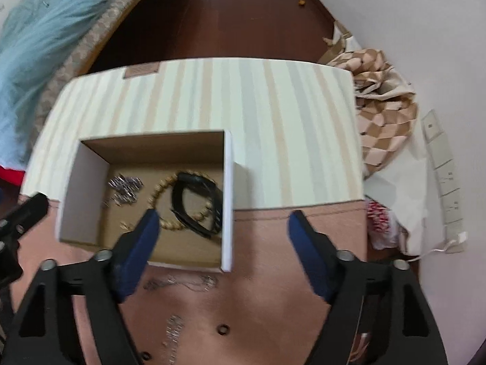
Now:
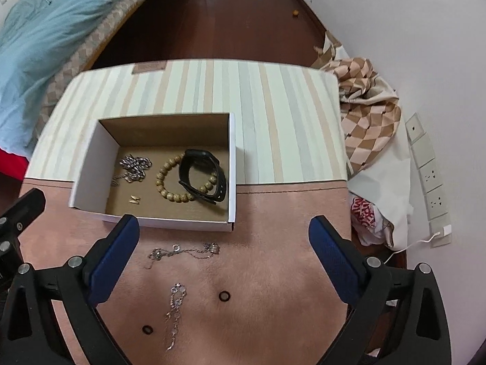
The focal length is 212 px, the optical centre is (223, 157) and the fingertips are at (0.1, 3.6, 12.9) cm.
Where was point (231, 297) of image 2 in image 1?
[230, 330]
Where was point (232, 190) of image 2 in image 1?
[227, 222]
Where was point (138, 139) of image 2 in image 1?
[128, 157]
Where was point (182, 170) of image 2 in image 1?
[174, 195]
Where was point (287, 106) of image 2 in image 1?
[297, 112]
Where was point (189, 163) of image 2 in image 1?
[182, 187]
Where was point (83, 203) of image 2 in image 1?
[69, 229]
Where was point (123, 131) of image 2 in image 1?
[110, 150]
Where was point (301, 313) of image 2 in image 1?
[304, 345]
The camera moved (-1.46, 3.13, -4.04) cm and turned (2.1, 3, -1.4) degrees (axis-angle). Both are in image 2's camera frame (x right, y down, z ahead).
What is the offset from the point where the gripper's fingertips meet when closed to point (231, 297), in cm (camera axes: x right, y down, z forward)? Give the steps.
Same point in image 1: (230, 330)
Lens distortion: too large to triangulate
Depth by eye: about 20.4 cm
Right of the camera: about 0.9 cm
Down from the camera: about 16.0 cm
Offset = (right, down, depth) - fingertips = (0.9, 16.0, 20.4) - (0.1, 3.6, 12.9) = (0.8, 12.4, 7.5) cm
Would the fingertips close on that exact spot? no
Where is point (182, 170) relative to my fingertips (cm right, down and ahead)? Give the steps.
Same point in image 1: (174, 195)
Lens distortion: small
Corrected for the turn = (174, 195) rotated by (-2.1, -3, 1.4) degrees = (161, 202)
Parallax in y = 202 - 170 = 32 px
Pixels from centre = 202 - 157 = 45 px
Depth = (focal length * move down - pixels from centre * move ahead) / parallax = (212 * 3.13 - 45 * (-4.04)) / 32 = (663.56 - (-181.8)) / 32 = 845.36 / 32 = 26.4 cm
Right of the camera = (x - centre x) * depth / focal length = (182 - 223) * 26.4 / 212 = -5.1 cm
Down from the camera = (y - centre y) * depth / focal length = (170 - 157) * 26.4 / 212 = 1.6 cm
Offset = (right, down, depth) - fingertips = (-5.1, 1.6, 26.4) - (0.1, 3.6, 12.9) = (-5.2, -2.0, 13.5) cm
Would the fingertips close on that exact spot? no
